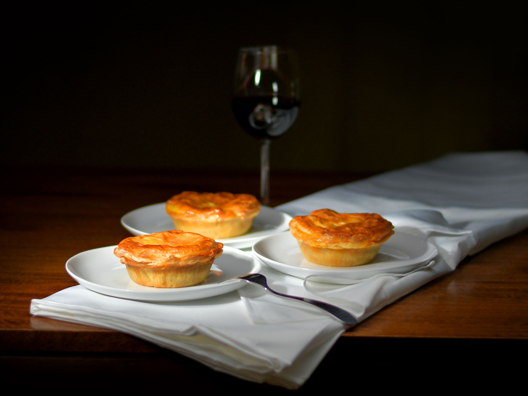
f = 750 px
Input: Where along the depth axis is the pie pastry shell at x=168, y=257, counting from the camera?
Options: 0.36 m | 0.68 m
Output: 0.68 m
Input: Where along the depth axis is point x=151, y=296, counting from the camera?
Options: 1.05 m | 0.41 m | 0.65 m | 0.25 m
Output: 0.65 m
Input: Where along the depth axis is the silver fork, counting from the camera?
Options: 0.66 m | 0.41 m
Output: 0.66 m
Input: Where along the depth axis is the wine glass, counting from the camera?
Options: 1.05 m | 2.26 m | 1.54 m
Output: 1.05 m
